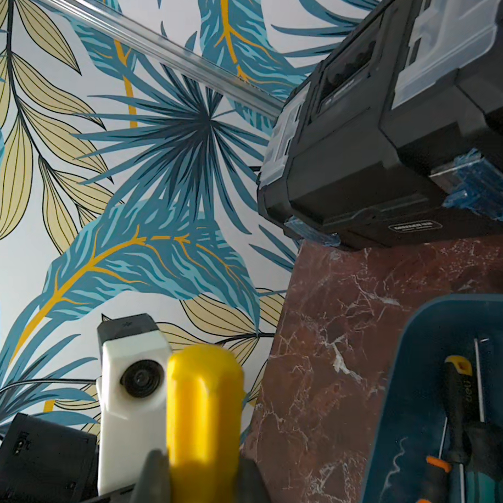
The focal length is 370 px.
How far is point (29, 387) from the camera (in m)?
0.68
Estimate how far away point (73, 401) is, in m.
0.70
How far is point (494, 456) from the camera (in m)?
0.29
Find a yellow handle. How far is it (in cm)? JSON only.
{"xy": [206, 377], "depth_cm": 7.5}
